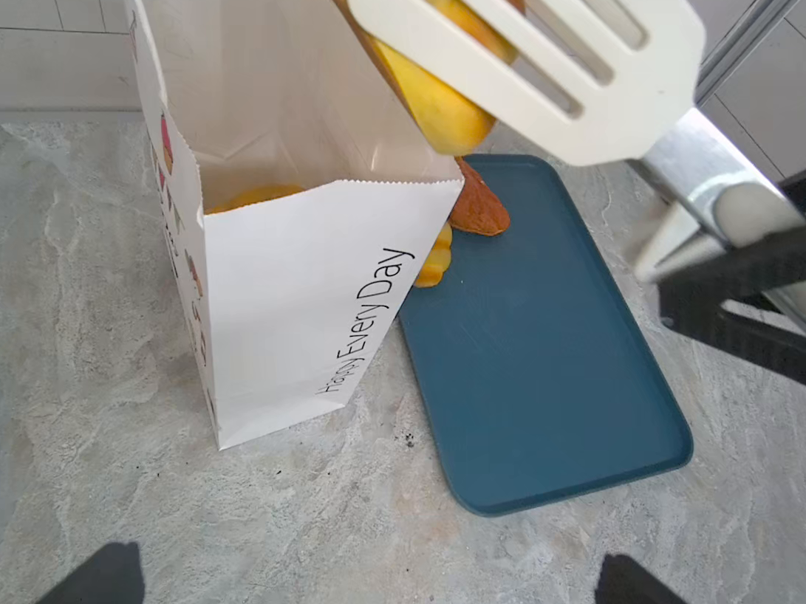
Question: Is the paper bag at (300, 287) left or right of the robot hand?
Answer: left

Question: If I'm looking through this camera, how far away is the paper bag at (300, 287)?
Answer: about 24 cm

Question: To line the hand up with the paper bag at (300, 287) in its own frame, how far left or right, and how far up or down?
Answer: 3 cm to the left, then 2 cm down

